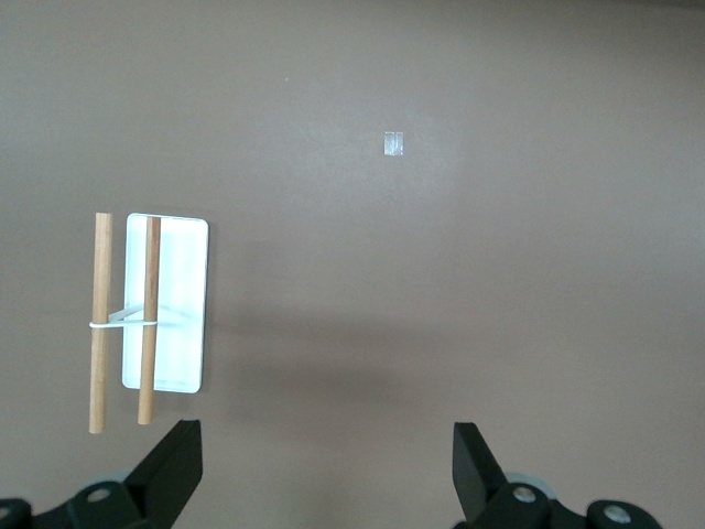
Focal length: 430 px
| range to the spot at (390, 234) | 578 millimeters |
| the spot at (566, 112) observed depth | 564 millimeters |
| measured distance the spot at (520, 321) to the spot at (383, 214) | 242 millimeters |
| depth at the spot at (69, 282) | 578 millimeters |
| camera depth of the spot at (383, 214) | 575 millimeters |
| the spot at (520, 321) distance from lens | 593 millimeters |
